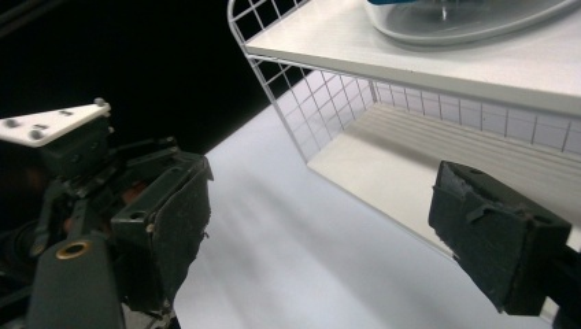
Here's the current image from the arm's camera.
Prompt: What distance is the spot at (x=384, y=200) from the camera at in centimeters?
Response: 33.5 centimeters

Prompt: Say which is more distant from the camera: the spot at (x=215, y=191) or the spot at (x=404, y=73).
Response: the spot at (x=215, y=191)

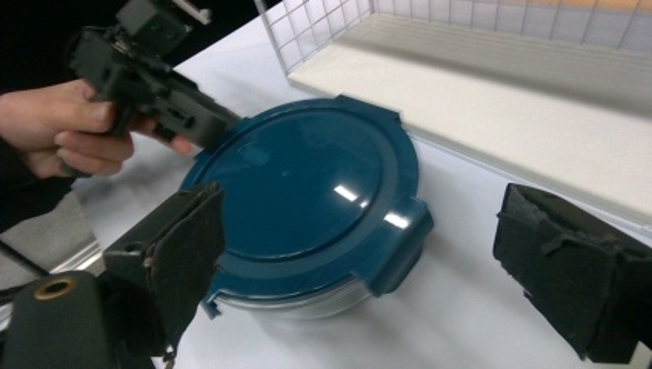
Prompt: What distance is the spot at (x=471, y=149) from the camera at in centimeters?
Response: 24.6 centimeters

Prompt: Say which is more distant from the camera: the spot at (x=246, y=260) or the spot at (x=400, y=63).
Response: the spot at (x=400, y=63)

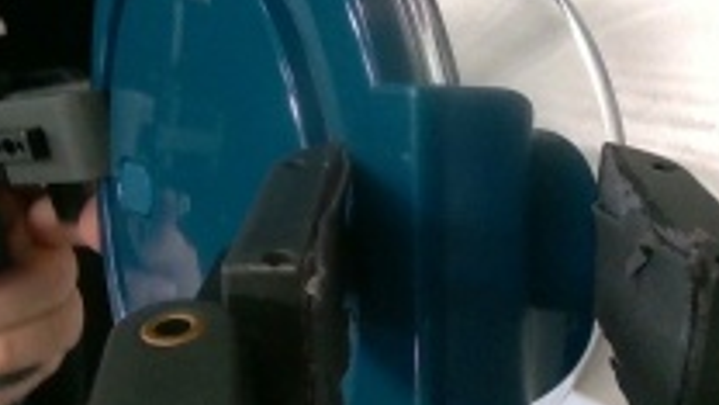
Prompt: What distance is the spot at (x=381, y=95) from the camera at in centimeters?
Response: 9.6 centimeters

